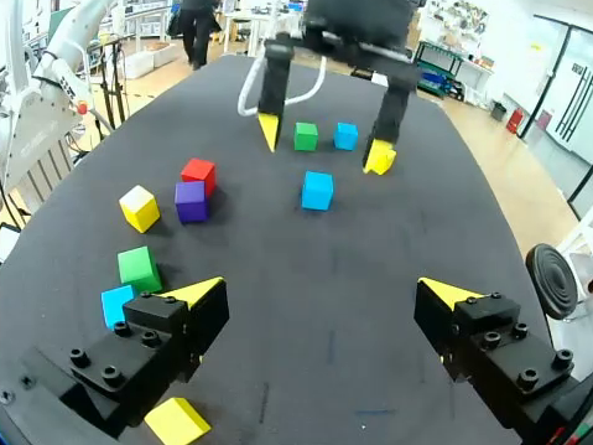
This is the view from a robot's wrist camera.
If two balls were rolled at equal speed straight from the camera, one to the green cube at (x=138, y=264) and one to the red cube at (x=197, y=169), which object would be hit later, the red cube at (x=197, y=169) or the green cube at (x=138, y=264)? the red cube
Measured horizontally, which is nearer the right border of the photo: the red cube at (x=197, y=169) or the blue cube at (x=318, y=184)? the blue cube
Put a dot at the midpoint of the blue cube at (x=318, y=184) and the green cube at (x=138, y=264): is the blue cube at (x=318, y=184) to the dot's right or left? right
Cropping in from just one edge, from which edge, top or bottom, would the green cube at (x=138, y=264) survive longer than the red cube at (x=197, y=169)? top
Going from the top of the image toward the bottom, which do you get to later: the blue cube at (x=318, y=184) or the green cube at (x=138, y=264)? the green cube
